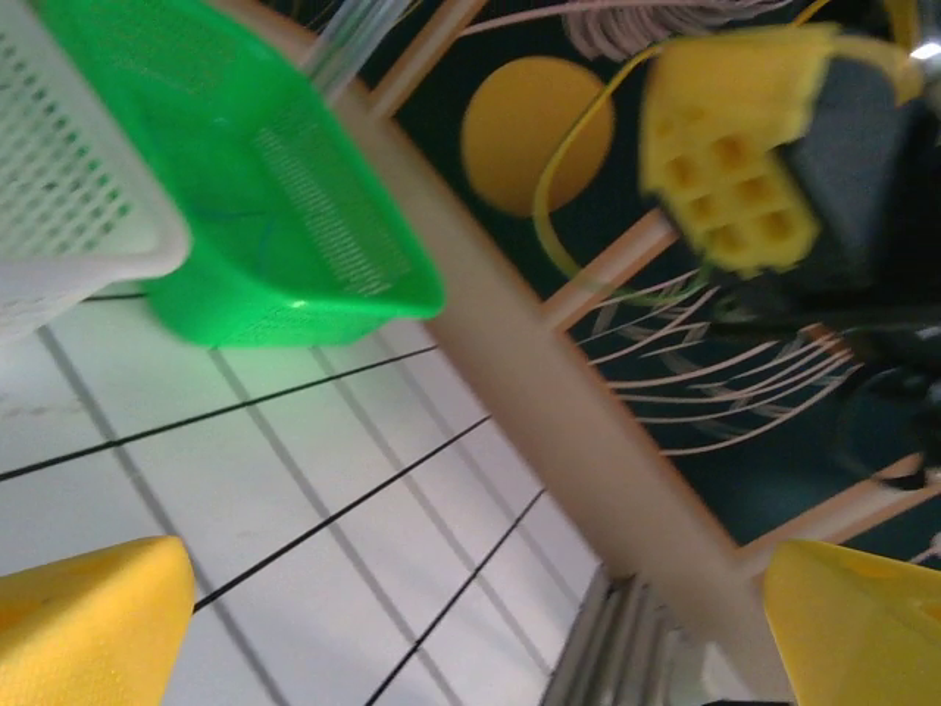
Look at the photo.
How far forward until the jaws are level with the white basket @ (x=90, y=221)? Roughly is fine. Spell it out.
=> Nine inches.
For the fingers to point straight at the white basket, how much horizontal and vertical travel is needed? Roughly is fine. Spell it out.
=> Eight inches to the left; zero inches up.
